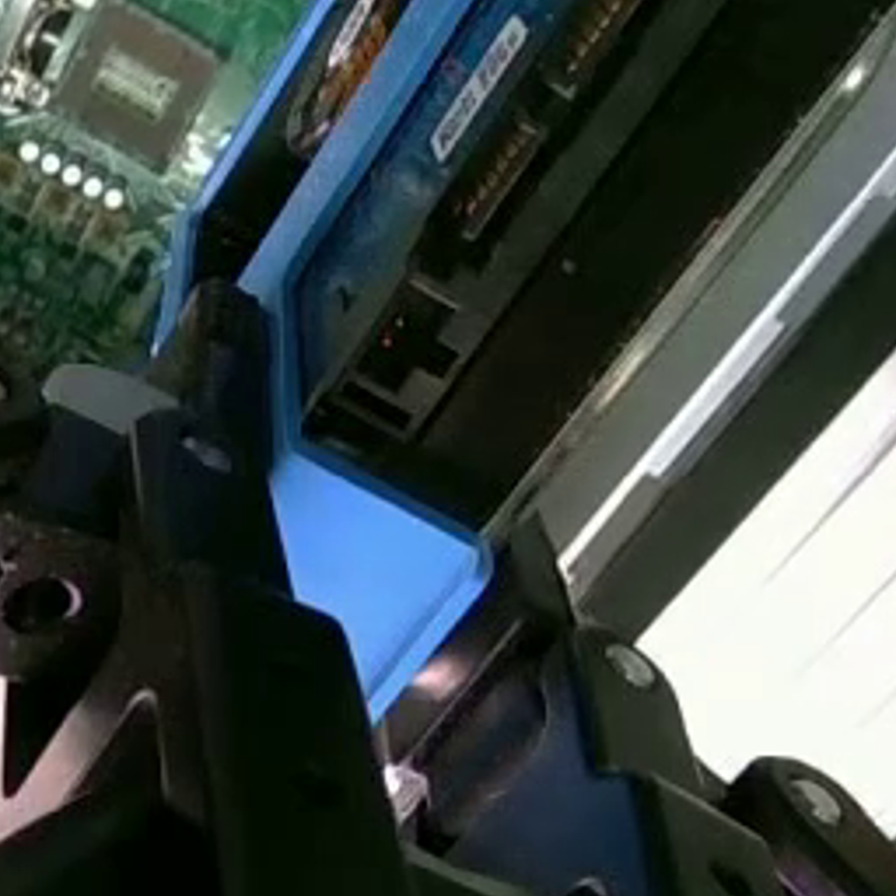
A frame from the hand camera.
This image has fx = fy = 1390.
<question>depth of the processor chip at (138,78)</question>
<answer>0.420m</answer>
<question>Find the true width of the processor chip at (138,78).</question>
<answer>0.041m</answer>
